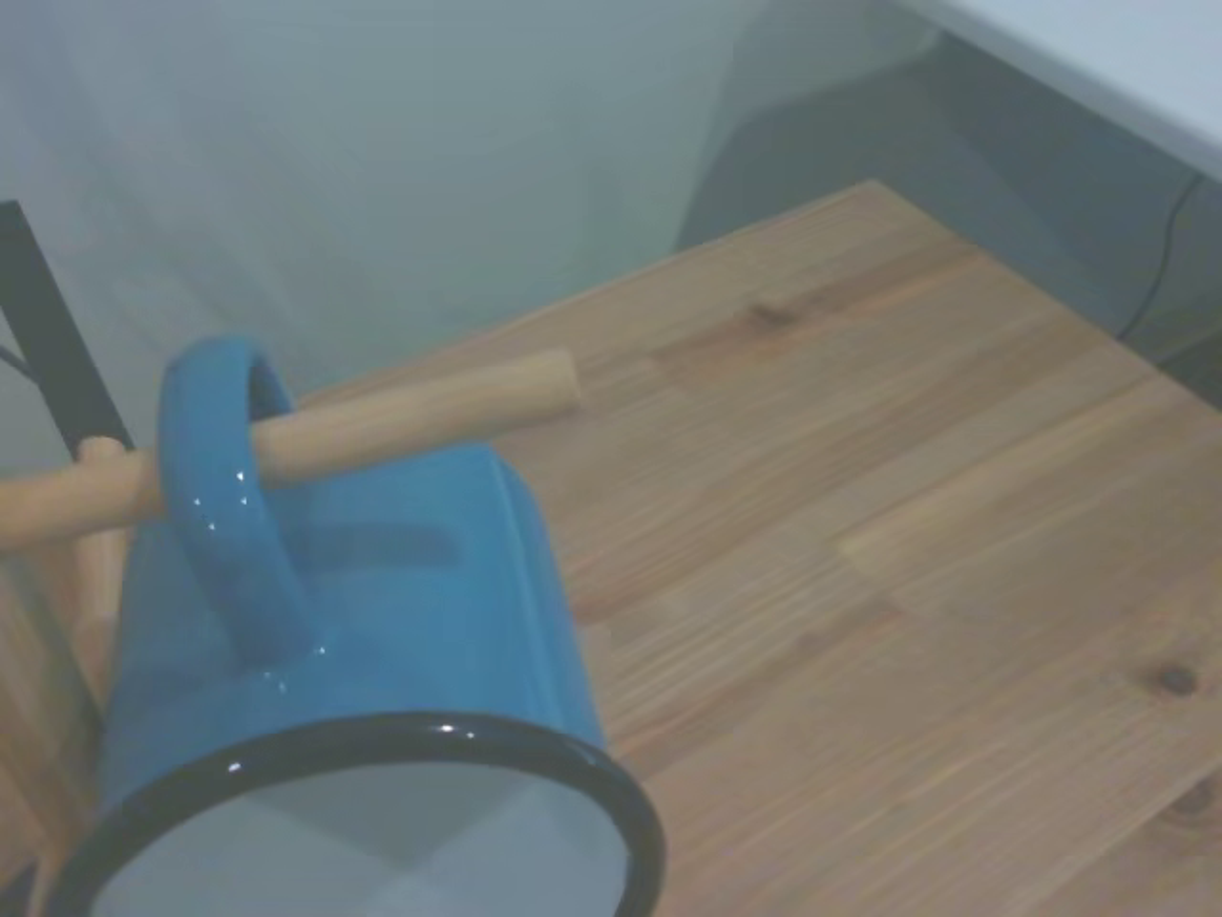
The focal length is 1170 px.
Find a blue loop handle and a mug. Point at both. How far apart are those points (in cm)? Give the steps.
Blue loop handle: pixel (218, 386), depth: about 15.8 cm
Mug: pixel (354, 730), depth: about 14.7 cm
Offset across the image: about 4.8 cm
Depth offset = 15.8 - 14.7 = 1.1 cm
Total distance = sqrt(offset across the image^2 + depth offset^2) = sqrt(4.8^2 + 1.1^2) = 4.9 cm
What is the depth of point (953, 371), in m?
0.505
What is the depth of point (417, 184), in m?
0.825
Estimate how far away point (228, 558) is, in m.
0.148
